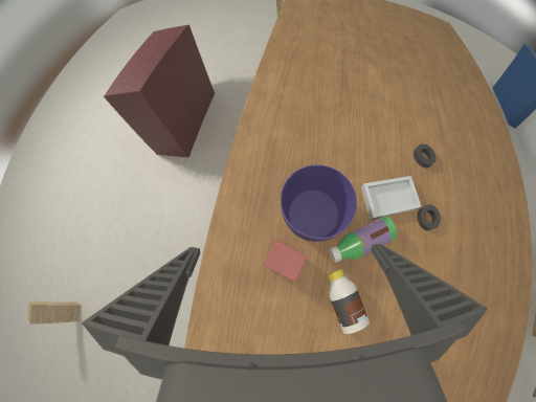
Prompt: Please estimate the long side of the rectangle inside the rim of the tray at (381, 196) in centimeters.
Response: 11.2

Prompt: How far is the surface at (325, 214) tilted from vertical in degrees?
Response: 90

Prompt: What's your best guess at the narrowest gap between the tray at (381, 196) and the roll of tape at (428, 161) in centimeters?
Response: 6.4

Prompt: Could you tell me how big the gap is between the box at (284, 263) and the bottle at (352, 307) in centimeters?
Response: 5.1

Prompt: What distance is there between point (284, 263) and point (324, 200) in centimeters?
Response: 17.0

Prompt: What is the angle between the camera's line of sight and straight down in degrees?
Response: 19

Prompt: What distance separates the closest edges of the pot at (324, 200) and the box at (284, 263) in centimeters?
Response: 2.4

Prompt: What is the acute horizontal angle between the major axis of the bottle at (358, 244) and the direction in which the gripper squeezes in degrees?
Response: 20

